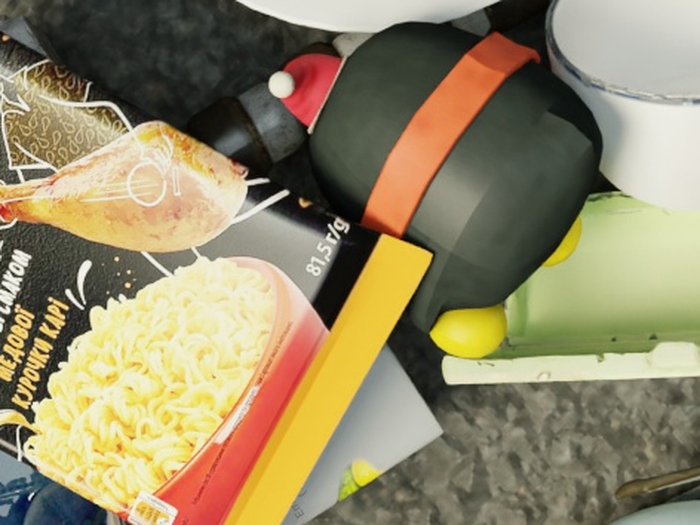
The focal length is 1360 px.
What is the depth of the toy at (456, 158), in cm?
50.4
